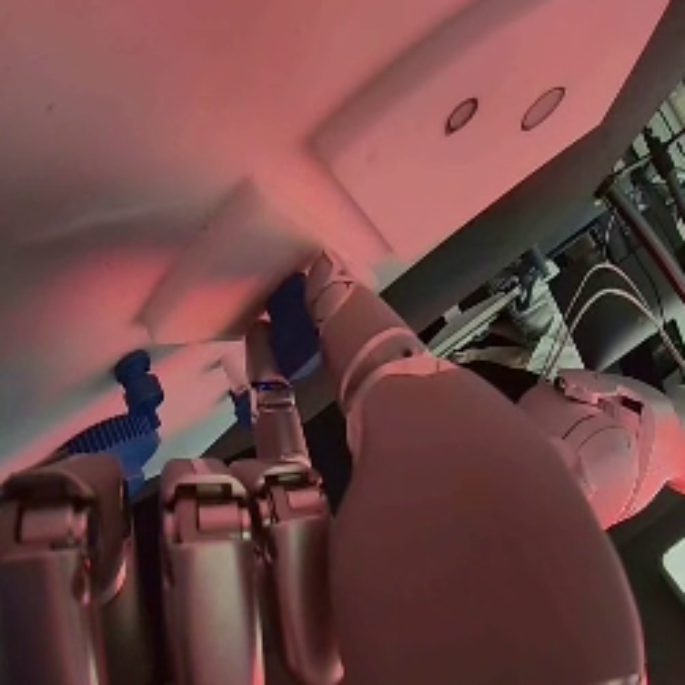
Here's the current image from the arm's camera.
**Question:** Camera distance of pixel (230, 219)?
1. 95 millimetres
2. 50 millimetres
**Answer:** 1

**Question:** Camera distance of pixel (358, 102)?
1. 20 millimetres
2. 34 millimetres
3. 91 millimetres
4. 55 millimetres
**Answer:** 3

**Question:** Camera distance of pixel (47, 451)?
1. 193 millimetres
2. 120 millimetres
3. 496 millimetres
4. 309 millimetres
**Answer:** 2

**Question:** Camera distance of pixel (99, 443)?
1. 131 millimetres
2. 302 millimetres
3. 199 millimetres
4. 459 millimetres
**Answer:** 1

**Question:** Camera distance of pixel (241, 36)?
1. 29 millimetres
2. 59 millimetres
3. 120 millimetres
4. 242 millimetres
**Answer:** 2

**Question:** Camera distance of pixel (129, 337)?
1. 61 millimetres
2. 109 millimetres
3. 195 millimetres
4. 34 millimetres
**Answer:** 2

